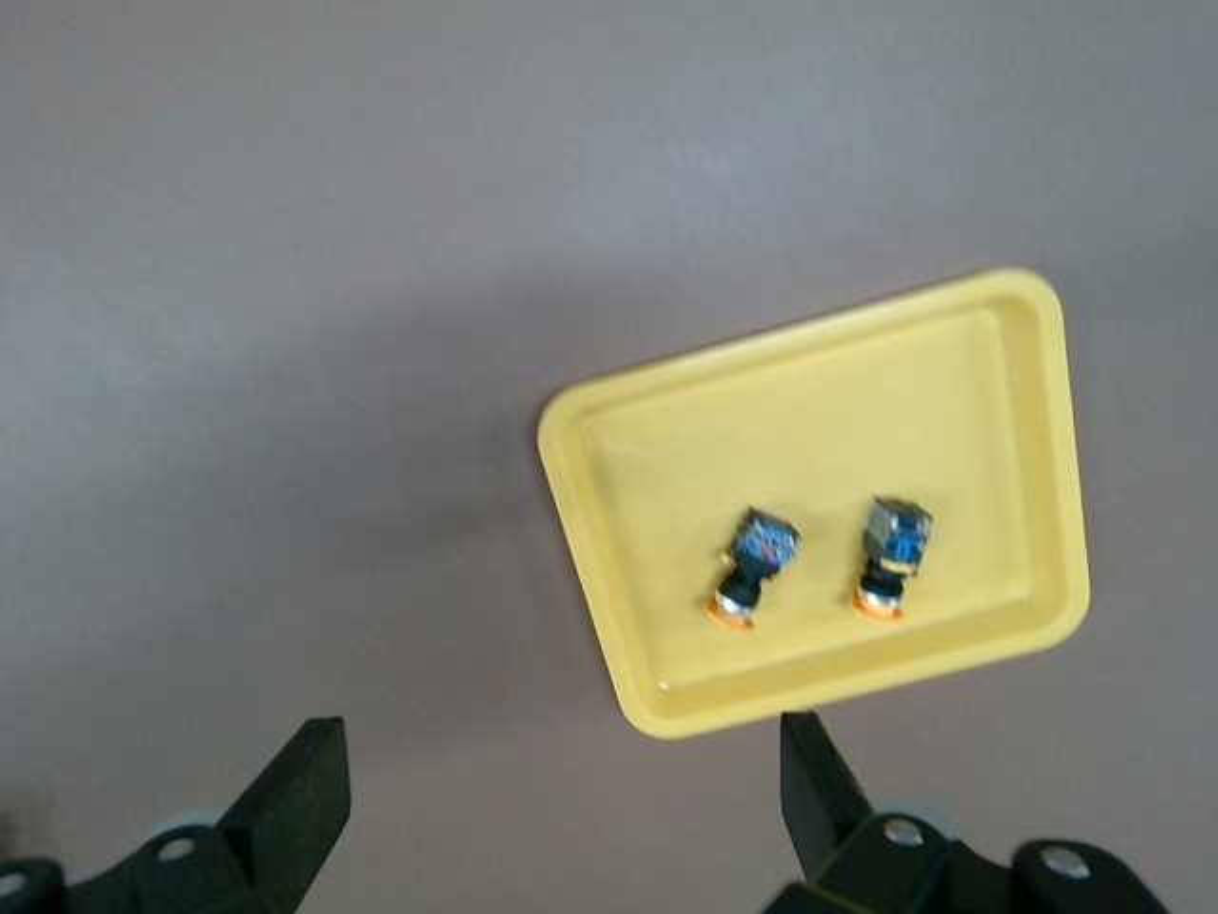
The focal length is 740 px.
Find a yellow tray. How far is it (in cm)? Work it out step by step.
Pixel: (927, 395)
Edge pixels: (581, 578), (1075, 443)
Apparent size = sqrt((1075 - 581)^2 + (578 - 443)^2) = 512 px
True size ≈ 33.2 cm
Distance from the camera = focal length * true size / apparent size = 740 * 33.2 / 512 = 48.0 cm
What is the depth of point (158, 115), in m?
0.432
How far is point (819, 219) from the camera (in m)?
0.452
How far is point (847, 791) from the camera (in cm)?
11.7
